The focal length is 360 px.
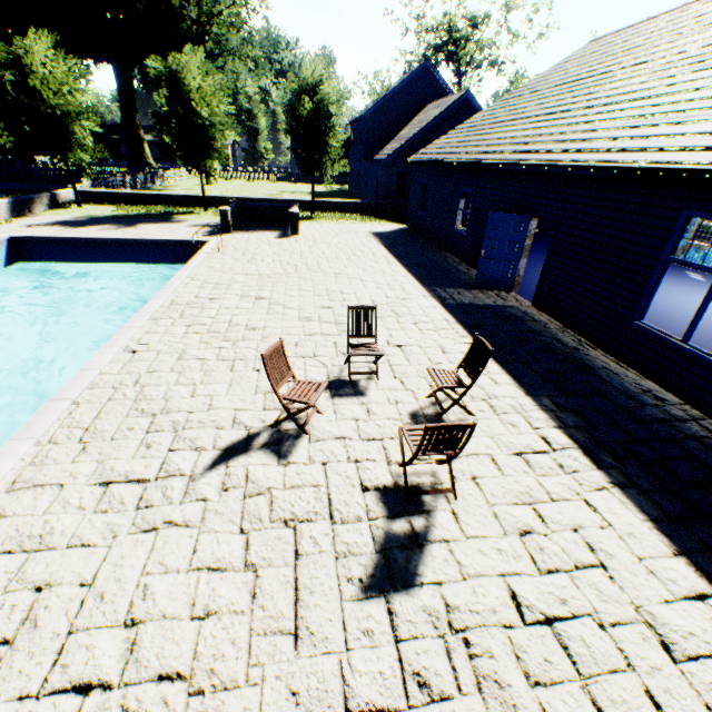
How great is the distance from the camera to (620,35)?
1219 cm

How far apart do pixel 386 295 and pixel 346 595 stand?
314 inches

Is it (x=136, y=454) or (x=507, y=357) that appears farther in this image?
(x=507, y=357)

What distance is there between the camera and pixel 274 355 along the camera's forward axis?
4.68 meters

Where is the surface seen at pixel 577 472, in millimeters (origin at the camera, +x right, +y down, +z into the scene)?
(2803, 1468, 4496)

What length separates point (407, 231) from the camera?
64.0 feet

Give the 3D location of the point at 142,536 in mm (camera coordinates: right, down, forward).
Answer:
(-2065, 1753, 3451)

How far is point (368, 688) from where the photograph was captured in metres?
2.55

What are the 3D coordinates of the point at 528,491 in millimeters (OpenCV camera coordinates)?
(2037, 1591, 4191)

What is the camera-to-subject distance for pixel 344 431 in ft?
16.2

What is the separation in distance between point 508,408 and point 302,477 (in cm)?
341

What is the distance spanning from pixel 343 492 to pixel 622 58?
14.7 m

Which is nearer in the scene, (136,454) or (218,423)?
(136,454)

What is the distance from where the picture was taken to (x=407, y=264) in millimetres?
13297

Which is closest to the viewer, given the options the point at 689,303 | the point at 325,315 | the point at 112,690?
the point at 112,690

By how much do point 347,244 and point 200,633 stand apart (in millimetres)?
14943

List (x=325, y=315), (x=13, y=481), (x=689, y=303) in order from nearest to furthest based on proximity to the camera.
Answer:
(x=13, y=481) → (x=325, y=315) → (x=689, y=303)

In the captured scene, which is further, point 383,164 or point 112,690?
point 383,164

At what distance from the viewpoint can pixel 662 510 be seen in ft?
13.3

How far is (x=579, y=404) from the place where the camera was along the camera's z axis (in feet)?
19.1

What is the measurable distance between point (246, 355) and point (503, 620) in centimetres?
540

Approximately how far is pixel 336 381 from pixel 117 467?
3224 mm

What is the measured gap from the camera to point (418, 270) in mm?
12547
